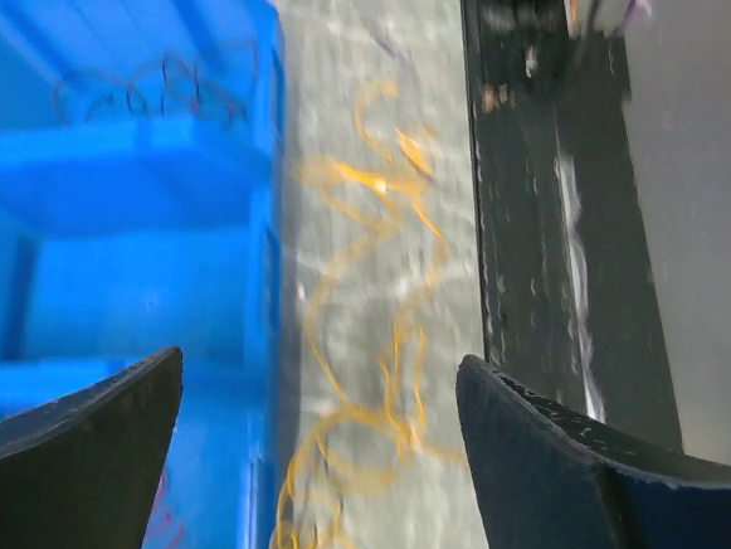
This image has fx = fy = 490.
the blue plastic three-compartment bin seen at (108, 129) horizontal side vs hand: Left.
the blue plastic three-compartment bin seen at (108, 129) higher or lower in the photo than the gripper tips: Higher.
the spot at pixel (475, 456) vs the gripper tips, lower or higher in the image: Lower.
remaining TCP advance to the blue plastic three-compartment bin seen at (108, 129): 195 mm.
